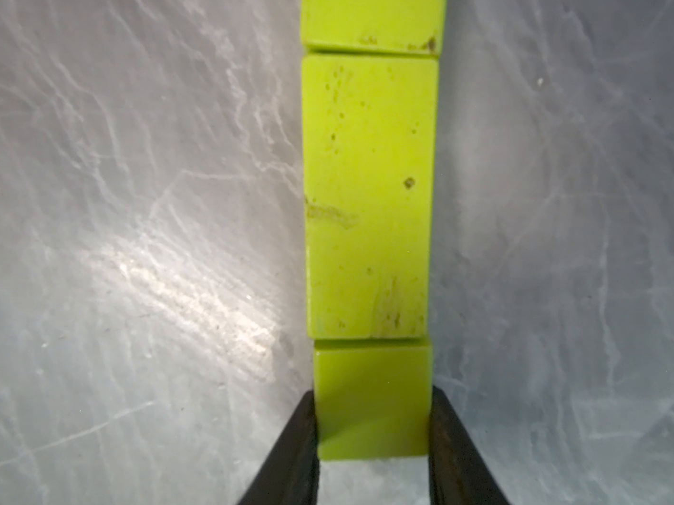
Range to the small green cube? Roughly is fine. Write numbers in words. -> Three inches
The small green cube: how wide? Roughly is fine. Write numbers in words. -> One inch
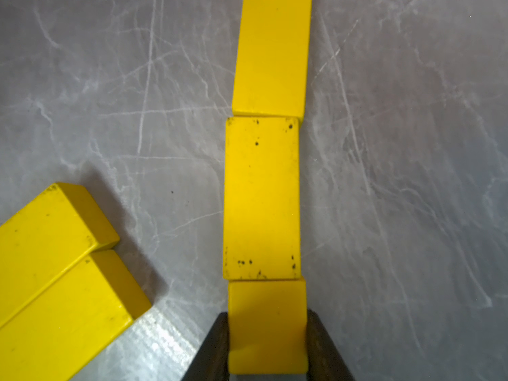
Range to the small yellow cube? Roughly is fine. Write numbers in words. -> Three inches
The small yellow cube: how wide? Roughly is fine. Write numbers in words. -> One inch
